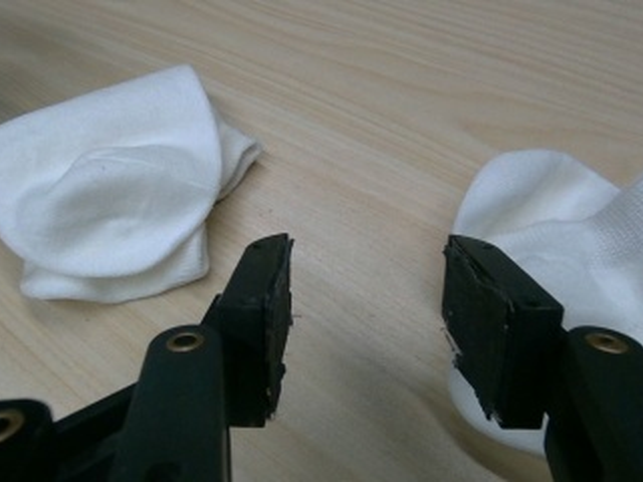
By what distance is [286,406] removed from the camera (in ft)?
0.412

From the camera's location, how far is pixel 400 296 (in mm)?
142

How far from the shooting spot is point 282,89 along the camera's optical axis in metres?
0.200

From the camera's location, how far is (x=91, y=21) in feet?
0.783

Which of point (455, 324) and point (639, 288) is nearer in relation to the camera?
point (455, 324)

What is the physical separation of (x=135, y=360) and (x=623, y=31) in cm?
26.1

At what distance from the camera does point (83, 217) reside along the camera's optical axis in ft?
0.458

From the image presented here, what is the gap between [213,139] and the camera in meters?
0.154

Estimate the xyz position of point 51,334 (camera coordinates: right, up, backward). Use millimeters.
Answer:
(-88, -30, -142)

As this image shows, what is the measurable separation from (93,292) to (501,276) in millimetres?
126

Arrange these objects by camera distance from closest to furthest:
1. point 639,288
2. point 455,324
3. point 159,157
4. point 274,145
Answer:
point 455,324
point 639,288
point 159,157
point 274,145

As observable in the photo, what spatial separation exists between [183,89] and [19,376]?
0.111m

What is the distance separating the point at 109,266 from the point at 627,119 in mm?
208

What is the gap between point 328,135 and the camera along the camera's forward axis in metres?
0.183

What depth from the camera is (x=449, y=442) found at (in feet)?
0.387

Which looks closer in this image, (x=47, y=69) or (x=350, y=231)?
(x=350, y=231)

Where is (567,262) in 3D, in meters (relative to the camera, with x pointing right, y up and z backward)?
(0.068, -0.006, -0.120)

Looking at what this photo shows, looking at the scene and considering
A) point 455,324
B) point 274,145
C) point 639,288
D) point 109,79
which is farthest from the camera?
point 109,79

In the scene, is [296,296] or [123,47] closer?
[296,296]

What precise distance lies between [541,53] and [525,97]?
0.112 ft

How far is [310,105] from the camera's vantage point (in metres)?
0.193

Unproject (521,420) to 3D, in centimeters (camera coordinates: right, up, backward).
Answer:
(3.4, -3.0, -7.3)
